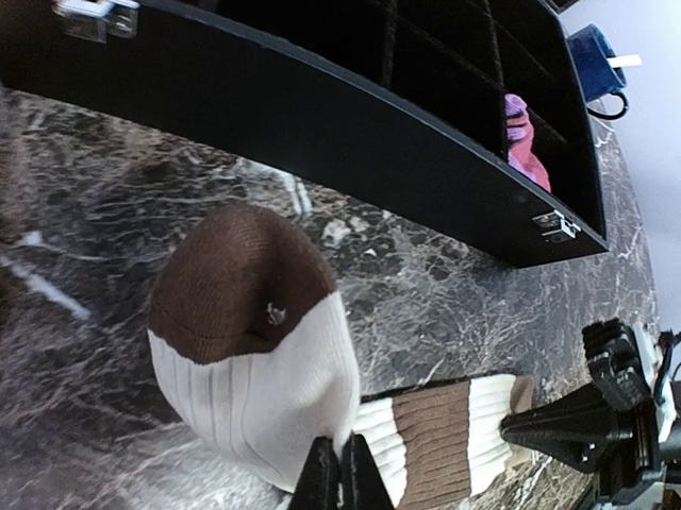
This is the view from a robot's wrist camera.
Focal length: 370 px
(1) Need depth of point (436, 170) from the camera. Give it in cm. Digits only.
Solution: 15.1
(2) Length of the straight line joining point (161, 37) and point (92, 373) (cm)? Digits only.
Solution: 12.8
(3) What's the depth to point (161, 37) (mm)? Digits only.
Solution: 93
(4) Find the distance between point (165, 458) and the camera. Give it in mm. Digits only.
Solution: 128
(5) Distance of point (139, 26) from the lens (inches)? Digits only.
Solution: 3.4
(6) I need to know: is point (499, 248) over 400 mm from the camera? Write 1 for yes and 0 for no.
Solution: 0
